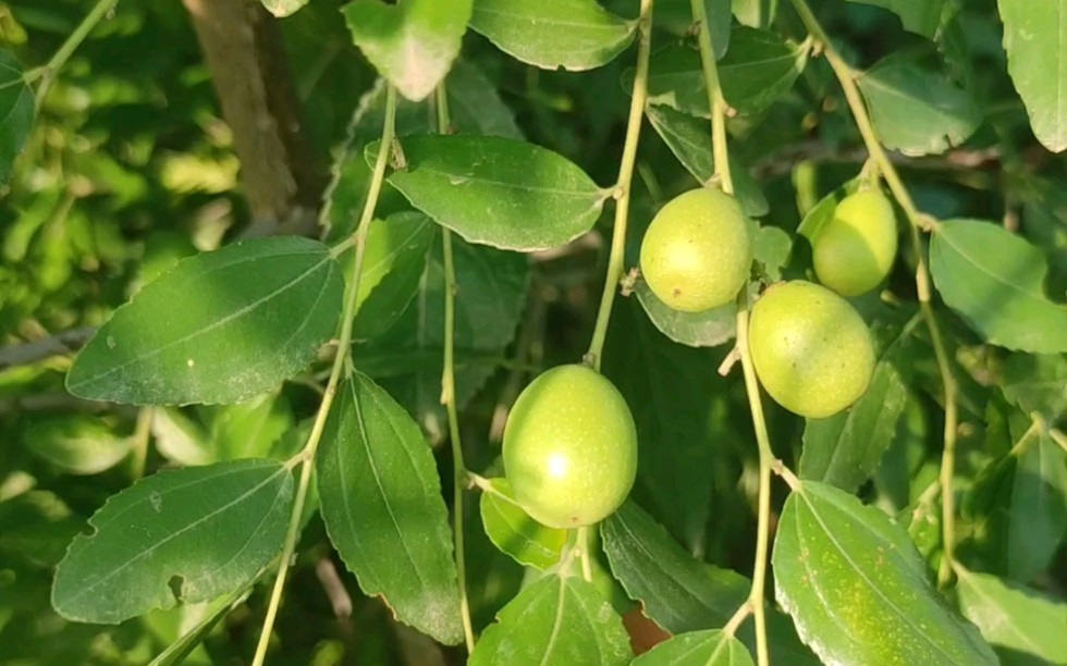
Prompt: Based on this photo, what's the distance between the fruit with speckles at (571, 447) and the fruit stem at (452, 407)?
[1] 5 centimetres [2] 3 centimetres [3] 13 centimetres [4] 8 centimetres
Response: 1

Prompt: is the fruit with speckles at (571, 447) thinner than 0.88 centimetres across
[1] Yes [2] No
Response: 2

